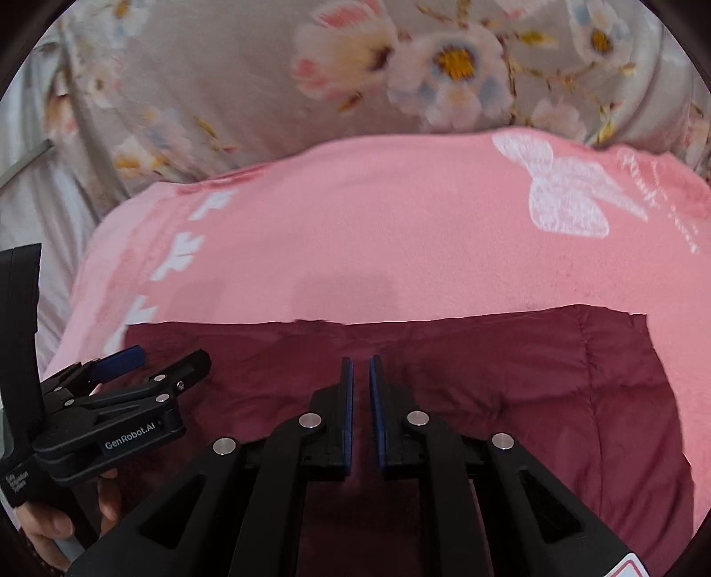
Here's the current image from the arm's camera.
In this image, the depth of the spot at [330, 232] is roughly 12 in.
The camera is separated from the pink blanket at [378, 231] by 11 in.
In this image, the depth of the spot at [328, 234] is roughly 12 in.
The camera sees the spot at [432, 435] at a depth of 3 in.
